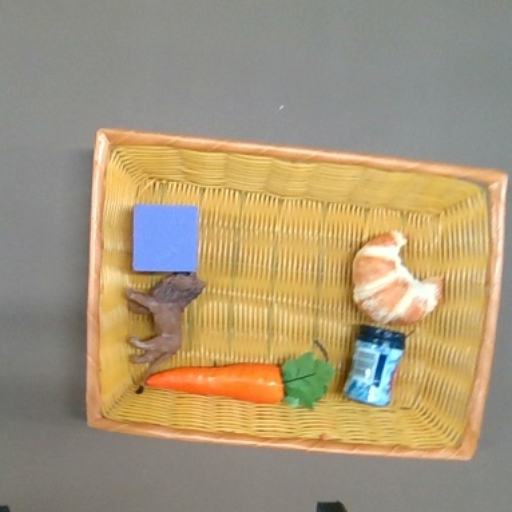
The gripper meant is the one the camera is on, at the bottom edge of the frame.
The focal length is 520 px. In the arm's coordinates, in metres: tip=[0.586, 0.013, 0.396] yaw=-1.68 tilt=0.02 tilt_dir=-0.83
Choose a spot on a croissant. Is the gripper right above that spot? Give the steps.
Croissant: at (389, 294)
Where the gripper would land: (183, 340)
Gap right in the picture ≈ 0.206 m
Gap up in the picture ≈ 0.049 m
Picture right, in the arm's axes = (cos(yaw), sin(yaw)) = (cos(-1.68), sin(-1.68)) = (-0.109, -0.994)
Picture up, in the arm's axes = (-sin(yaw), cos(yaw)) = (0.994, -0.109)
Move = gap right × picture right + gap up × picture up = 0.206 × (-0.109, -0.994) + 0.049 × (0.994, -0.109) = (0.026, -0.210) m
New position = tip + move = (0.586, 0.013) + (0.026, -0.210) = (0.612, -0.197) m
Distance to move = √(0.026² + (-0.210)²) = 0.212 m
Lined up (within 0.02 m)? 0.212 ≥ 0.02, so no
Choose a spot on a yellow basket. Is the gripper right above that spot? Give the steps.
Yellow basket: at (288, 213)
Where the gripper would land: (183, 340)
Gap right in the picture ≈ 0.112 m
Gap up in the picture ≈ 0.134 m
Picture right, in the arm's axes = (cos(yaw), sin(yaw)) = (cos(-1.68), sin(-1.68)) = (-0.109, -0.994)
Picture up, in the arm's axes = (-sin(yaw), cos(yaw)) = (0.994, -0.109)
Move = gap right × picture right + gap up × picture up = 0.112 × (-0.109, -0.994) + 0.134 × (0.994, -0.109) = (0.121, -0.126) m
New position = tip + move = (0.586, 0.013) + (0.121, -0.126) = (0.707, -0.113) m
Distance to move = √(0.121² + (-0.126)²) = 0.175 m
Lined up (within 0.02 m)? 0.175 ≥ 0.02, so no
